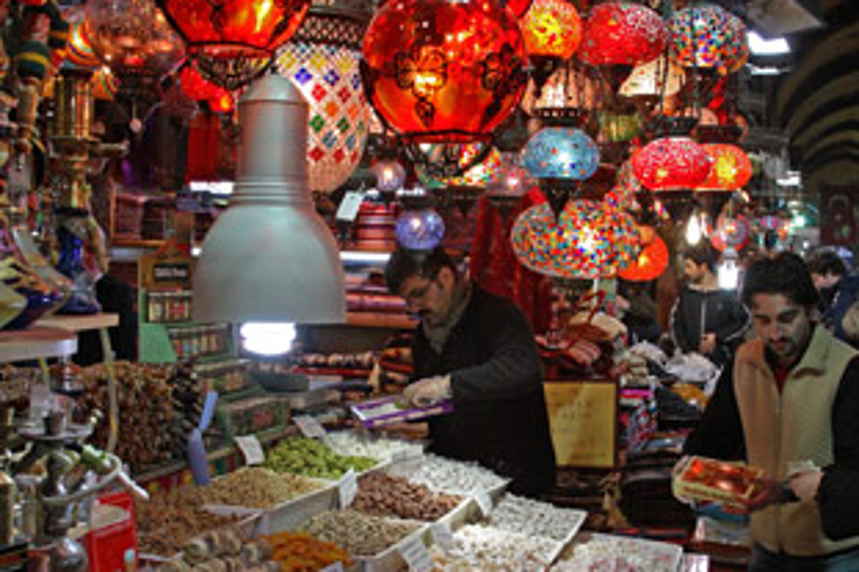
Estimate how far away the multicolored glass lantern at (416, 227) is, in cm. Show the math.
Opposite edges: (394, 230), (444, 230)
Real span ≈ 26.0 cm
Span in pixels = 444 - 394 = 50 px
Focal length ≈ 1040 px
Depth = focal length × real span / span in pixels = 1040 × 26.0 / 50 = 540.8 cm
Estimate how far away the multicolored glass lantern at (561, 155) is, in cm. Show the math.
Opposite edges: (522, 155), (600, 155)
Real span ≈ 25.9 cm
Span in pixels = 600 - 522 = 78 px
Depth = focal length × real span / span in pixels = 1040 × 25.9 / 78 = 345.3 cm
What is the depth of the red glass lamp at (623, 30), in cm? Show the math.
Opposite edges: (583, 33), (667, 33)
Real span ≈ 27.8 cm
Span in pixels = 667 - 583 = 84 px
Depth = focal length × real span / span in pixels = 1040 × 27.8 / 84 = 344.2 cm
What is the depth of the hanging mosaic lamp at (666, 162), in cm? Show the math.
Opposite edges: (631, 164), (710, 164)
Real span ≈ 32.6 cm
Span in pixels = 710 - 631 = 79 px
Depth = focal length × real span / span in pixels = 1040 × 32.6 / 79 = 429.2 cm
